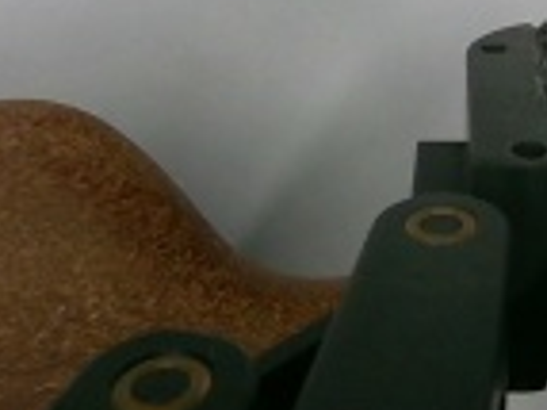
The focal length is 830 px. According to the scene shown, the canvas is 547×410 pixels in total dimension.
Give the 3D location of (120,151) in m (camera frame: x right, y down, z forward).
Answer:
(-0.017, -0.007, 0.106)

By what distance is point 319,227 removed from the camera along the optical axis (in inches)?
5.27

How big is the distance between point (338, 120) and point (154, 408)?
0.259 ft

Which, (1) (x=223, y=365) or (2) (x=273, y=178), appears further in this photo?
(2) (x=273, y=178)

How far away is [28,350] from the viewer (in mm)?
101

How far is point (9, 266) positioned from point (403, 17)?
65 mm

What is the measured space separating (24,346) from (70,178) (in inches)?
0.74

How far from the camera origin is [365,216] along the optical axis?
5.21 inches

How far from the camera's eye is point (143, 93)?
0.451ft

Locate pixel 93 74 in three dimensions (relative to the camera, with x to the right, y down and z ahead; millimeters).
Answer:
(-27, -21, 139)

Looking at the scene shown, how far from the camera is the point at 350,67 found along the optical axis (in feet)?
0.43

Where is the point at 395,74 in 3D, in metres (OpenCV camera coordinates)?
(0.019, -0.020, 0.128)

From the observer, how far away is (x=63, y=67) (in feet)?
0.46

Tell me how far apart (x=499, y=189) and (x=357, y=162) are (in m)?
0.06

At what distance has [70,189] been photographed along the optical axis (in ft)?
0.34

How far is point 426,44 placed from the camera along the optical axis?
127 mm

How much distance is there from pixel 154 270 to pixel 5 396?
2.0cm

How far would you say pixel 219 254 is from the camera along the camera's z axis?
0.10 meters
